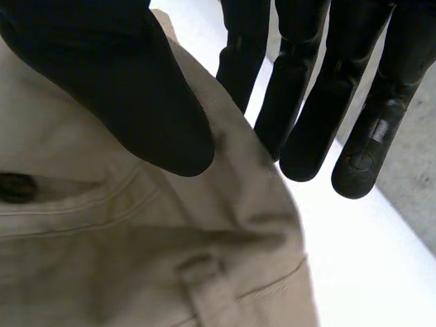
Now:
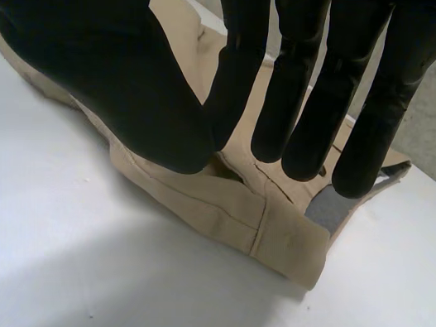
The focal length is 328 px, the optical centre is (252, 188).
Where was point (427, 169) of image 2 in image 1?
[391, 197]
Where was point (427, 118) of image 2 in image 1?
[400, 147]
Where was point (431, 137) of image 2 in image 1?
[400, 167]
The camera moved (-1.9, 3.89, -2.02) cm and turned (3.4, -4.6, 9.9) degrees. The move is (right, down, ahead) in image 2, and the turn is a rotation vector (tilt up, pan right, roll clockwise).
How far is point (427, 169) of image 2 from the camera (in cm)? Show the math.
In image 1: (391, 197)
Lens distortion: small
With the camera's turn undone = (391, 197) rotated by (-3.4, 4.6, -9.9) degrees = (424, 190)
Disparity in y = 190 − 169 = 21 px
Pixels from centre = 190 − 188 = 2 px
Depth = (focal length × move down − pixels from centre × move ahead) / disparity = (328 × 3.89 − 2 × (-2.02)) / 21 = (1275.92 − (-4.04)) / 21 = 1279.96 / 21 = 61.0 cm
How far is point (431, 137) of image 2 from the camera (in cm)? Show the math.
In image 1: (400, 167)
Lens distortion: small
With the camera's turn undone = (400, 167) rotated by (-3.4, 4.6, -9.9) degrees = (428, 158)
Disparity in y = 158 − 137 = 21 px
Pixels from centre = 158 − 188 = -30 px
Depth = (focal length × move down − pixels from centre × move ahead) / disparity = (328 × 3.89 − (-30) × (-2.02)) / 21 = (1275.92 − 60.6) / 21 = 1215.32 / 21 = 57.9 cm
